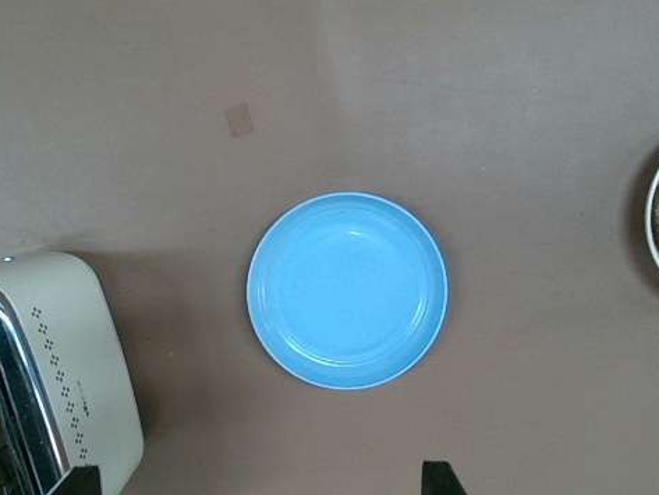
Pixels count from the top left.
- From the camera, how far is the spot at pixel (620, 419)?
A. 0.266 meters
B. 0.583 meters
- B. 0.583 meters
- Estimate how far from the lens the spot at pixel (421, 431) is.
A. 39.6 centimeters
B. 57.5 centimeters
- B. 57.5 centimeters
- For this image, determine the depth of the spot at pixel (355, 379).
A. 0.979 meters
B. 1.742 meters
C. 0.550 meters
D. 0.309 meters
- C. 0.550 meters
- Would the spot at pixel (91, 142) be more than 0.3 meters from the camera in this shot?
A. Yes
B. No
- A. Yes
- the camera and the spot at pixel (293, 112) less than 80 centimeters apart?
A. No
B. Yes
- B. Yes
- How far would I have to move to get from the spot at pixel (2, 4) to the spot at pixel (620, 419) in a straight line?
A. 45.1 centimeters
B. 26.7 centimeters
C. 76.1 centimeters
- C. 76.1 centimeters
